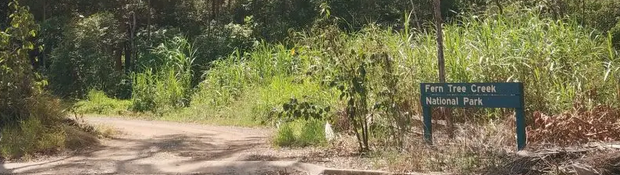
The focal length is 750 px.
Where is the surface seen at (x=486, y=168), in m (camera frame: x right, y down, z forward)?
(2.33, 1.07, 10.10)

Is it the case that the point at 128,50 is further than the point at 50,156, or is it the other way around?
the point at 128,50

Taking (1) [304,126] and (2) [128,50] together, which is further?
(2) [128,50]

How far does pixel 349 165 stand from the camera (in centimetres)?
1149

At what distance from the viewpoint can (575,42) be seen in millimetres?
13756

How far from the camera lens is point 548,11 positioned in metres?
18.2

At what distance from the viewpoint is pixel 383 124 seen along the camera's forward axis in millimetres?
12454

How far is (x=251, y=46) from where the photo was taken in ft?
89.4

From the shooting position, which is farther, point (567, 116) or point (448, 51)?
point (448, 51)

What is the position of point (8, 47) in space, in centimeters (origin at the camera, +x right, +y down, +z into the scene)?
(-651, -87, 1602)

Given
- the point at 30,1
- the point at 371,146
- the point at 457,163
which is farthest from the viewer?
the point at 30,1

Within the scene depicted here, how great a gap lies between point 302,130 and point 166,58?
13061 millimetres

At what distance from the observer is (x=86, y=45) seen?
27.7 meters

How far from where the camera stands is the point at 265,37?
2753 centimetres

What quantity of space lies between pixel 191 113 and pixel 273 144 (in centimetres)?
829

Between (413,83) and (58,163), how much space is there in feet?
21.0

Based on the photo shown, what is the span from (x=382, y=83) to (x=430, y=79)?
1.73 m

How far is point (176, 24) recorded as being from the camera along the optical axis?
30926 mm

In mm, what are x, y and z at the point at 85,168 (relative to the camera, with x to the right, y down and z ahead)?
(-3725, 1342, 12397)

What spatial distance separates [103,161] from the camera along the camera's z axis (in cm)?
1308

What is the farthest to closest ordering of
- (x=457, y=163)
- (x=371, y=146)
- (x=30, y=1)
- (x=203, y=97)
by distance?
1. (x=30, y=1)
2. (x=203, y=97)
3. (x=371, y=146)
4. (x=457, y=163)

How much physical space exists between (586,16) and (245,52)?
443 inches

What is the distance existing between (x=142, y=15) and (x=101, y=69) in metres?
3.56
